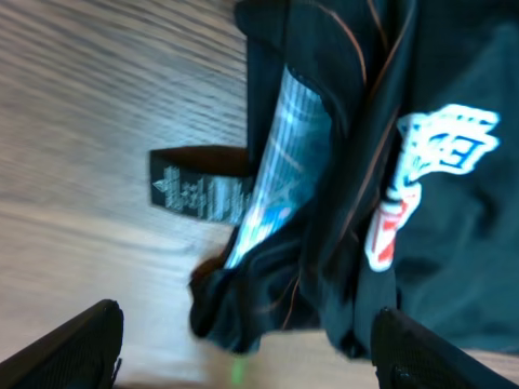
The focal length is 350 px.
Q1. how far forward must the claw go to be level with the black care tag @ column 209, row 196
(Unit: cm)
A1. About 6.3 centimeters

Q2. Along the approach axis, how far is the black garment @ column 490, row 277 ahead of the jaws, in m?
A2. About 0.053 meters

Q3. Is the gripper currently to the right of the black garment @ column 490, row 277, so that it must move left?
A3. No

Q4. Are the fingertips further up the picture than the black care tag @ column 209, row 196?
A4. No

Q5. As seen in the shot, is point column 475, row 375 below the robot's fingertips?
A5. Yes

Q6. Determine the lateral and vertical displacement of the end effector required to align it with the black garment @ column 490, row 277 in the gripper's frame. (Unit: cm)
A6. 10.8 centimeters to the right, 2.9 centimeters down

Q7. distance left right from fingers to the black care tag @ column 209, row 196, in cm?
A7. 1.6 centimeters to the left

